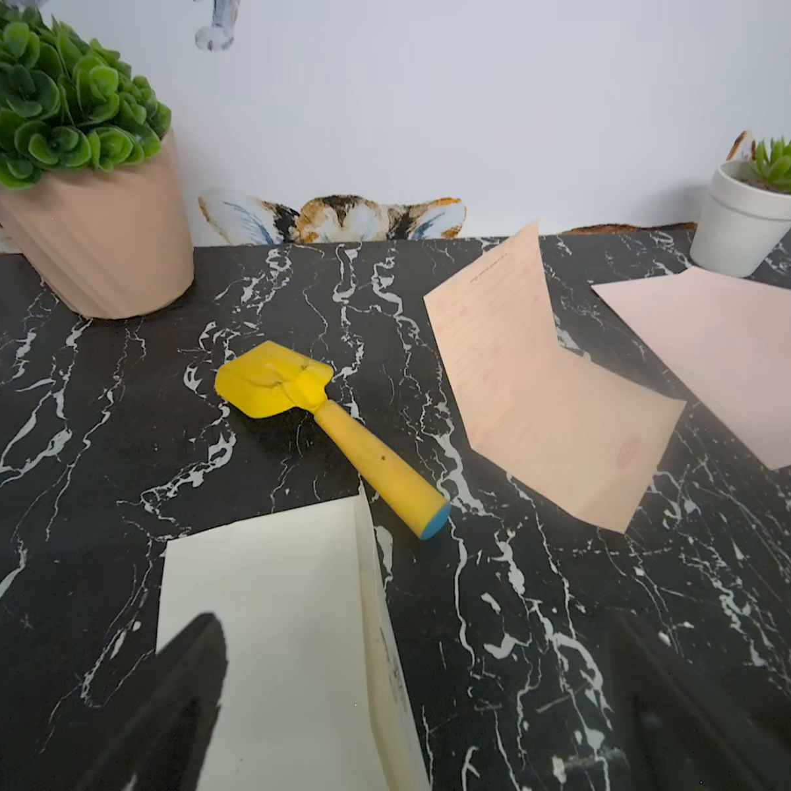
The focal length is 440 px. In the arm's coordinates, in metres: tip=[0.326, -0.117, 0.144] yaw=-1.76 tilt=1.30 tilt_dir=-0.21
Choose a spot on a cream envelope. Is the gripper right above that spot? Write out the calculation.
Cream envelope: pixel (277, 602)
Going straight down, the gripper lands at: (393, 765)
Error right in the picture ≈ -0.061 m
Error up in the picture ≈ 0.062 m
Picture right, in the arm's axes = (cos(yaw), sin(yaw)) = (cos(-1.76), sin(-1.76)) = (-0.188, -0.982)
Picture up, in the arm's axes = (-sin(yaw), cos(yaw)) = (0.982, -0.188)
Move = error right × picture right + error up × picture up = -0.061 × (-0.188, -0.982) + 0.062 × (0.982, -0.188) = (0.072, 0.048) m
Target = tip + move = (0.326, -0.117) + (0.072, 0.048) = (0.398, -0.069) m
Length of the move = √(0.072² + 0.048²) = 0.087 m
Lined up (within 0.02 m)? 0.087 ≥ 0.02, so no
